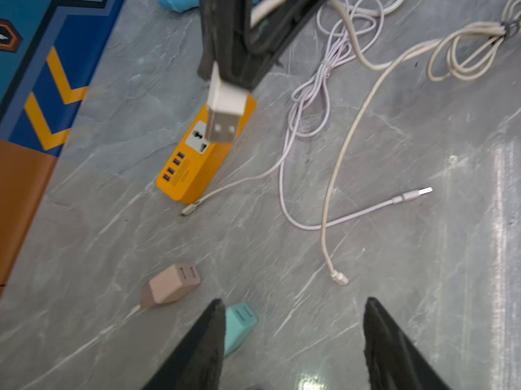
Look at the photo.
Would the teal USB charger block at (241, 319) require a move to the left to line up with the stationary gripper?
No
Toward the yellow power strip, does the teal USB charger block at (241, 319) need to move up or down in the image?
Up
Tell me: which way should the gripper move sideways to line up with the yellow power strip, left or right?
Left
